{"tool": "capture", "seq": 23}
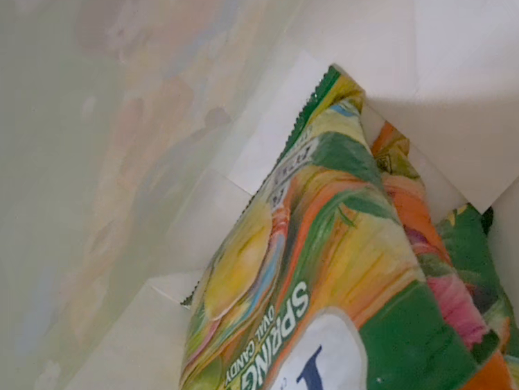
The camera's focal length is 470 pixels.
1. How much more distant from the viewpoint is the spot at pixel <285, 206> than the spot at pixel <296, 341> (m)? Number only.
0.040
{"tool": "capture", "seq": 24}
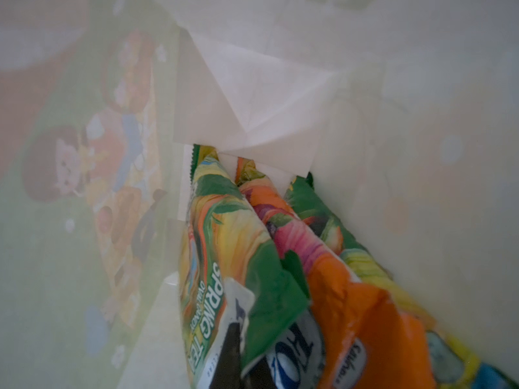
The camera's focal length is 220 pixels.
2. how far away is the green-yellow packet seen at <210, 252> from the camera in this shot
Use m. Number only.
0.116
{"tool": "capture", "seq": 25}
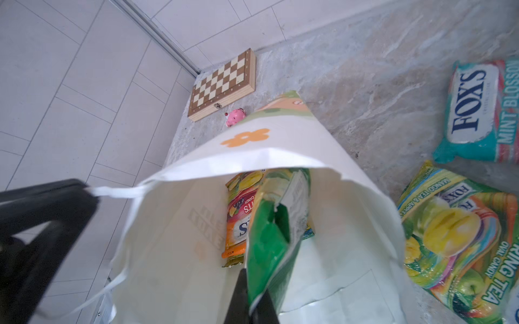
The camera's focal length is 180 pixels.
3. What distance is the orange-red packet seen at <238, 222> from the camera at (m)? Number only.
0.289
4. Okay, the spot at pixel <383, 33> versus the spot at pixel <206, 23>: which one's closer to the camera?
spot at pixel <383, 33>
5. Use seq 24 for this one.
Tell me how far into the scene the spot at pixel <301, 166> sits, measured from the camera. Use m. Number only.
0.196
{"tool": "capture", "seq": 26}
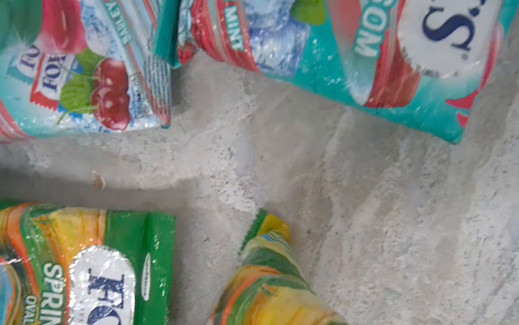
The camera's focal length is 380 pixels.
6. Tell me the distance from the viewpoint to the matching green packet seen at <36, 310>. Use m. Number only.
0.190
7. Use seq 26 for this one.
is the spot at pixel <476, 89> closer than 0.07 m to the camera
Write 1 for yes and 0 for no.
0
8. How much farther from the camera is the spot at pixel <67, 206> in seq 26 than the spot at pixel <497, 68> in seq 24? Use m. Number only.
0.102
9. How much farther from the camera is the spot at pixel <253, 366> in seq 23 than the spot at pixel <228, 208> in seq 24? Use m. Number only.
0.027
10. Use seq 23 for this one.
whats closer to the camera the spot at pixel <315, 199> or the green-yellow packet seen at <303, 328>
green-yellow packet seen at <303, 328>
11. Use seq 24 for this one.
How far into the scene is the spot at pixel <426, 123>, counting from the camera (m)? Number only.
0.138
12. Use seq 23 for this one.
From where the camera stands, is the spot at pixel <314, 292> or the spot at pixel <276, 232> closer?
spot at pixel <314, 292>
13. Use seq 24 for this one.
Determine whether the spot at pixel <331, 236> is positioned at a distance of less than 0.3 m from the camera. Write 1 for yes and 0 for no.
1
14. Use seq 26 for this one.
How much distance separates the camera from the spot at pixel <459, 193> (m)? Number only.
0.180
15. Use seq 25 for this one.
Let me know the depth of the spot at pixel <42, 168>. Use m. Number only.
0.472
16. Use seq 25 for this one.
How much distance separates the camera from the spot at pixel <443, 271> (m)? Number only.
0.184
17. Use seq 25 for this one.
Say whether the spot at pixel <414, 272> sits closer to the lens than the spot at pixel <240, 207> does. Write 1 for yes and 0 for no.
1
